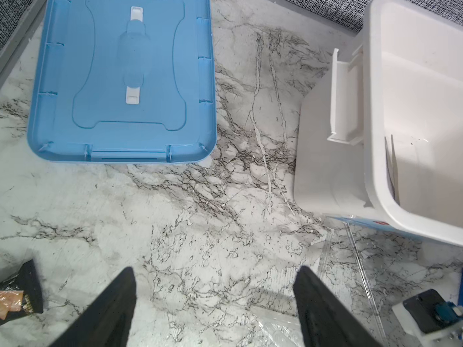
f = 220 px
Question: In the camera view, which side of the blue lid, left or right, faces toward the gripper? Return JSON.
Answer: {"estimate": "right"}

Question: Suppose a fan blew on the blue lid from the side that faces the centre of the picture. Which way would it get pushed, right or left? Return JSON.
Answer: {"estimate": "left"}

